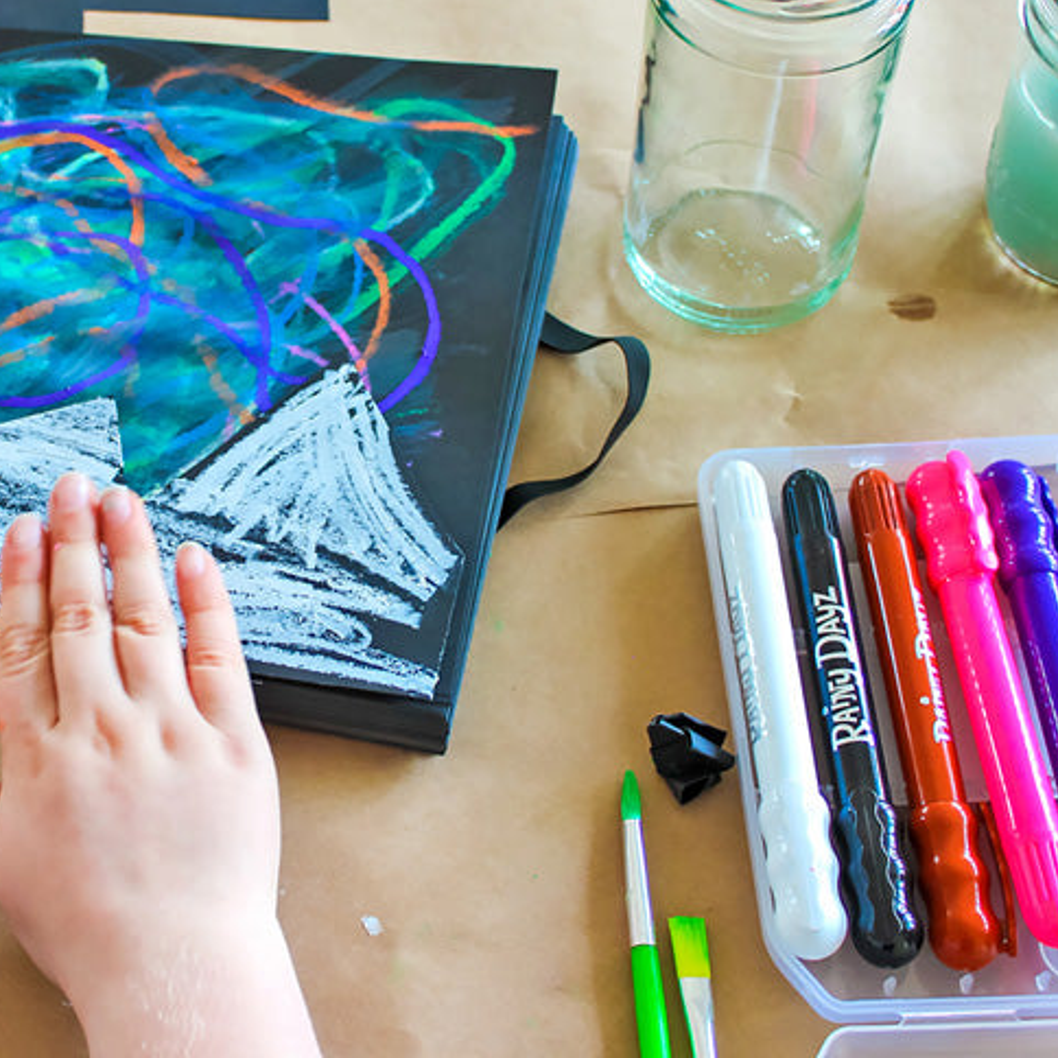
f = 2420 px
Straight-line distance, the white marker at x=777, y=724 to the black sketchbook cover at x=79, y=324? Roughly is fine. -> 0.20m or so.
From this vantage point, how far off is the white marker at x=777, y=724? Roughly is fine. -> Close to 0.55m.
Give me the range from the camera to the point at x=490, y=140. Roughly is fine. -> Estimated at 0.65m.
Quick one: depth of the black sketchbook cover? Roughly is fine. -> I'd estimate 0.63m.
